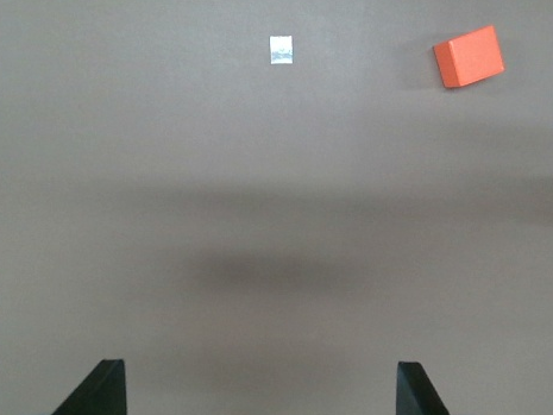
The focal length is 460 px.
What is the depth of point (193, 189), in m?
0.54
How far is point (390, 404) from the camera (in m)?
0.60
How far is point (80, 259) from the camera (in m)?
0.55
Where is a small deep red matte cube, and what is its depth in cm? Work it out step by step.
Pixel: (469, 58)
Opposite edges: (461, 34), (477, 80)
Size in the image = sqrt((477 - 461)^2 + (80 - 34)^2) = 49 px
Actual size: about 5.0 cm
Depth = focal length * actual size / size in the image = 460 * 5.0 / 49 = 46.9 cm
